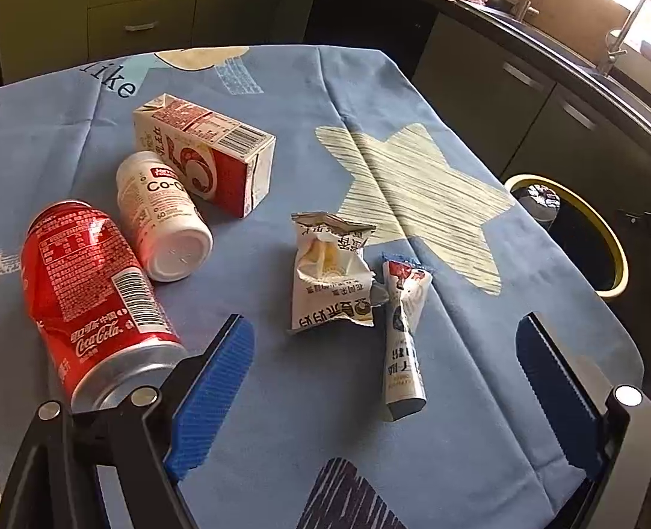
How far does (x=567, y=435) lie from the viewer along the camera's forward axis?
70 millimetres

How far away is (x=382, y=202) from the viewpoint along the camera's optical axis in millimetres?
309

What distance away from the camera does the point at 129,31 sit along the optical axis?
1115 mm

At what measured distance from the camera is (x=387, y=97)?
1.430 feet

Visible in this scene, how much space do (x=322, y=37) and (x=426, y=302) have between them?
1.34 meters

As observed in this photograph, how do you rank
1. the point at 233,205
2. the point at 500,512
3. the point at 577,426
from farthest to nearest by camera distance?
the point at 233,205 → the point at 500,512 → the point at 577,426

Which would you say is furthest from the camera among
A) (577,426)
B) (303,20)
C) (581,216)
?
(303,20)

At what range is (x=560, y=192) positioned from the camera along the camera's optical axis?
0.51 meters

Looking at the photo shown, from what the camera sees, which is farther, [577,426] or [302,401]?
[302,401]

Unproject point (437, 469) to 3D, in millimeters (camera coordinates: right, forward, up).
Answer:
(59, 182, -120)

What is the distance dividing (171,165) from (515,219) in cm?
32.4

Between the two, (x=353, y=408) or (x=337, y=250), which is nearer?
(x=353, y=408)

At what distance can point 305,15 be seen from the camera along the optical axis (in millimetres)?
1270

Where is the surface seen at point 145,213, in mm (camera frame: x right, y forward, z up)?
(-106, 196, 26)

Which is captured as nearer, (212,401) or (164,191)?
(212,401)

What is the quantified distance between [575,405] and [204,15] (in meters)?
1.70

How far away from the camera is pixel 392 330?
205 mm

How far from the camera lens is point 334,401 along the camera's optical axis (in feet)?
0.66

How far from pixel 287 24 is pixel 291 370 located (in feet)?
5.32

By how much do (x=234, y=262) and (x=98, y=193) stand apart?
130 millimetres

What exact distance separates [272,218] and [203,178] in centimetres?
6.0

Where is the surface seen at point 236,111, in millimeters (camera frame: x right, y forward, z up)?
(-95, 349, 152)

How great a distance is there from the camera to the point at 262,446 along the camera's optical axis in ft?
0.58
